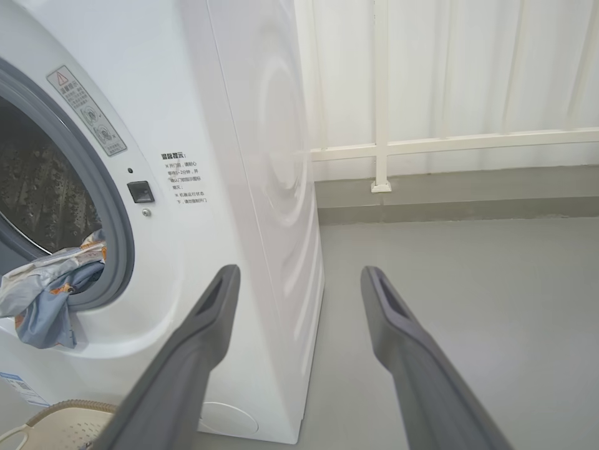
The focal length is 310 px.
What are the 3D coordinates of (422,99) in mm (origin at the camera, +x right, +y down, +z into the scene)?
(418, -430, 1094)

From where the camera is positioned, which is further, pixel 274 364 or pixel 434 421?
pixel 274 364

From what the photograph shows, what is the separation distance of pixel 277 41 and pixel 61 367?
0.609 metres

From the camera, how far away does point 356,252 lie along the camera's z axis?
99.4cm

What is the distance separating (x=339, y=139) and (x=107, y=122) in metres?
1.005

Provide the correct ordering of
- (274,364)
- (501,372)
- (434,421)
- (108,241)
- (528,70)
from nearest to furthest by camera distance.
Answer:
(434,421) < (108,241) < (274,364) < (501,372) < (528,70)

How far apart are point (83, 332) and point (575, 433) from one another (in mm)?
789

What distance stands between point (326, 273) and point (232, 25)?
0.725 meters

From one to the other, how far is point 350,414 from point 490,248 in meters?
0.666

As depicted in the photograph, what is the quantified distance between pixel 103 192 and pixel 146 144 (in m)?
0.096

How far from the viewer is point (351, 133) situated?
3.860ft

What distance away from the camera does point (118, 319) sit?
0.412m

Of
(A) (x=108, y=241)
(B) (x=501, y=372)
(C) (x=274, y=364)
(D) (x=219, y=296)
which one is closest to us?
(D) (x=219, y=296)

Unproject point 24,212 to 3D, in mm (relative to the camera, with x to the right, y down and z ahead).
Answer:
(-488, -24, 521)

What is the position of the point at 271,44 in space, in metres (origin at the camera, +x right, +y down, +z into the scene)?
(-0.037, -0.227, 0.402)

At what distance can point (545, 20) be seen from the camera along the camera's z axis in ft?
3.030

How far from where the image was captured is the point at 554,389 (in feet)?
1.720

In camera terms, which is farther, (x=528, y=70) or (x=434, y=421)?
(x=528, y=70)

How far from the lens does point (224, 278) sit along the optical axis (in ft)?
0.313

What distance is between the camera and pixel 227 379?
404 mm

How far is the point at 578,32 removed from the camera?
3.013ft

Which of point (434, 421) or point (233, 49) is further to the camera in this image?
point (233, 49)

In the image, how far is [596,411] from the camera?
1.573 feet
